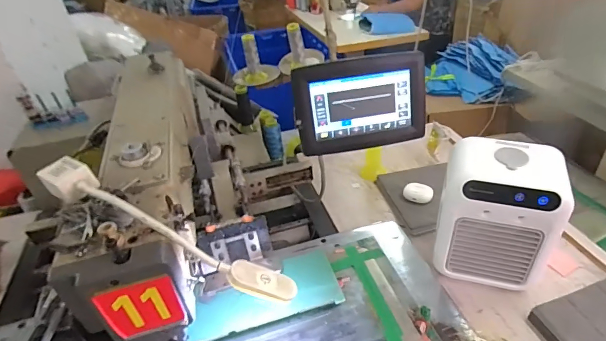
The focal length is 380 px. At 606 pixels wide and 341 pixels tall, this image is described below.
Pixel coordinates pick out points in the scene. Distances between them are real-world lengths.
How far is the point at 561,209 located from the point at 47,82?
53.93 inches

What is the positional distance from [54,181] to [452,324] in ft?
1.775

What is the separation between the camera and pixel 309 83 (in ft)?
1.880

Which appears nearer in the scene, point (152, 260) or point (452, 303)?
point (152, 260)

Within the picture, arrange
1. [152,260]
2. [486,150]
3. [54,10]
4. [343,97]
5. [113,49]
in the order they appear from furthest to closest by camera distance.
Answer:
1. [113,49]
2. [54,10]
3. [343,97]
4. [486,150]
5. [152,260]

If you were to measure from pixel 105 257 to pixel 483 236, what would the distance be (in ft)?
1.550

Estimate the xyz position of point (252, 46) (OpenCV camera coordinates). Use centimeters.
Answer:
(-12.8, -32.2, 104.3)

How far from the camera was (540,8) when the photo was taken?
2129 mm

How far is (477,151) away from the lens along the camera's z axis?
1.737 feet

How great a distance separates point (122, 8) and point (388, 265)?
2.491 m

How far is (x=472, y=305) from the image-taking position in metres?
0.562

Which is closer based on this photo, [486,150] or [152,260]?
[152,260]

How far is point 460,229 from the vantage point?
21.11 inches

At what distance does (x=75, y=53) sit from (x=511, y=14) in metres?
2.347

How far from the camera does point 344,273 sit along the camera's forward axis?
617 mm

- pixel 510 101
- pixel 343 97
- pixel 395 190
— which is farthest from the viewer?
pixel 510 101

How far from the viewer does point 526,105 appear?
1613 mm

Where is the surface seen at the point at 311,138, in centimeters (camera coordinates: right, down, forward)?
(1.6, -4.8, 59.7)

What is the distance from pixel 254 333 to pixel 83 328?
0.212 m

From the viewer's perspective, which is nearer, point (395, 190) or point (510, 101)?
point (395, 190)

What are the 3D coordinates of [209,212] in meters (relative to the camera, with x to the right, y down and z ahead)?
(-0.149, 0.069, 0.635)

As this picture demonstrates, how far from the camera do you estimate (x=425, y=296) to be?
22.55 inches

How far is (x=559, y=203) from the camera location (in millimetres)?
451
